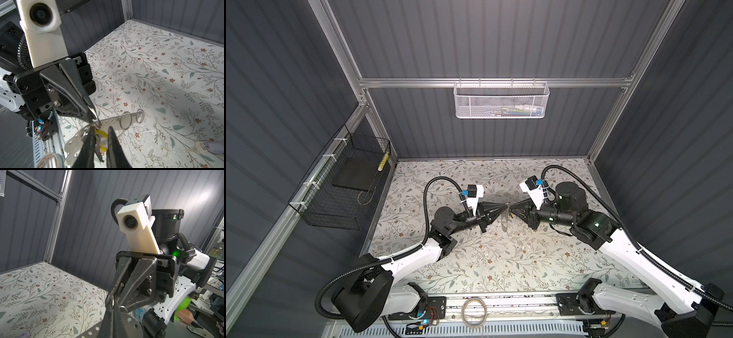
fingertip-to-lilac key near 216,148 lateral offset (millimetres; positive means left): -288
forward distance from the jaw tips along the tool axis to the lilac key near 216,148 (millimetres): 96
